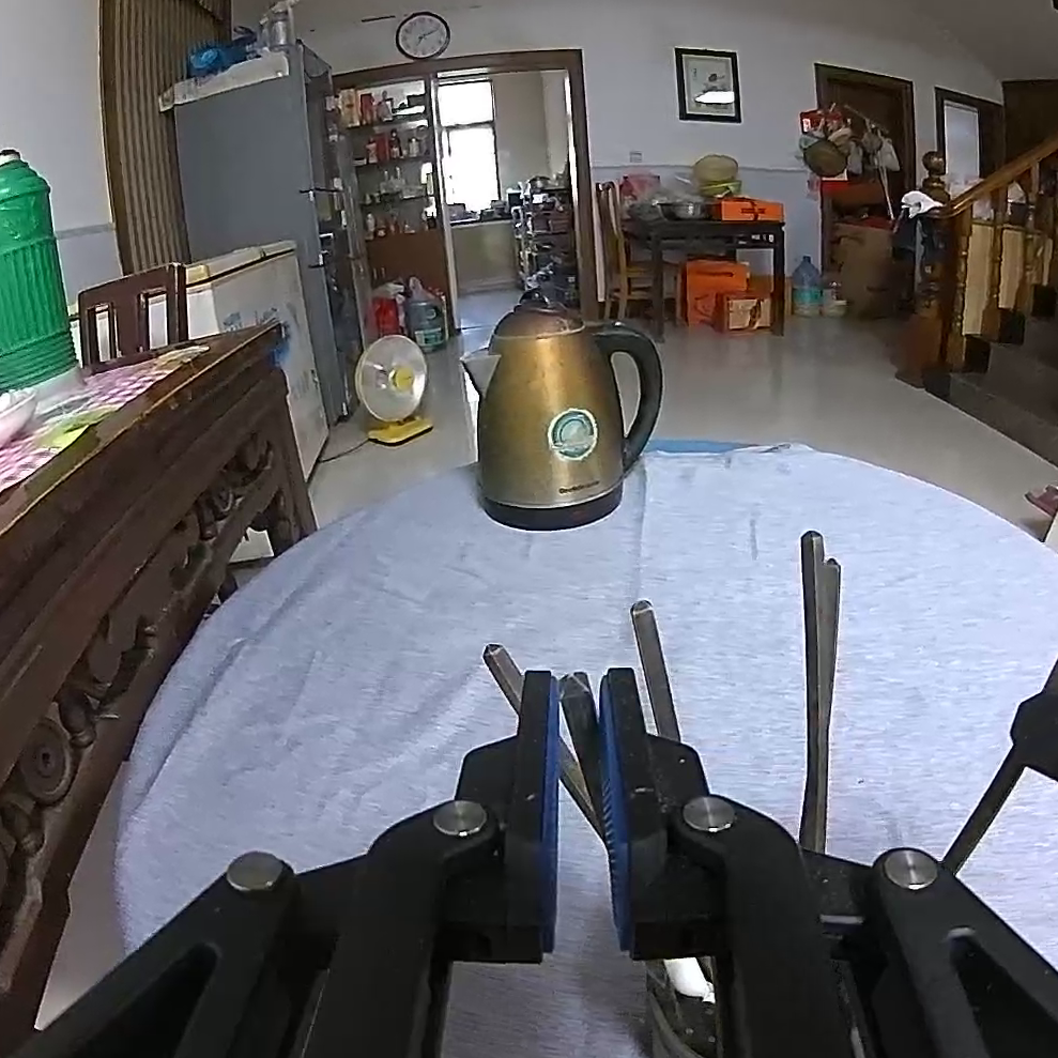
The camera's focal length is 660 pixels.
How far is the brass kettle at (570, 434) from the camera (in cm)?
64.2
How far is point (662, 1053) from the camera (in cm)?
19.2
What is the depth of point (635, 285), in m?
4.173
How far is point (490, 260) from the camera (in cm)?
462.7
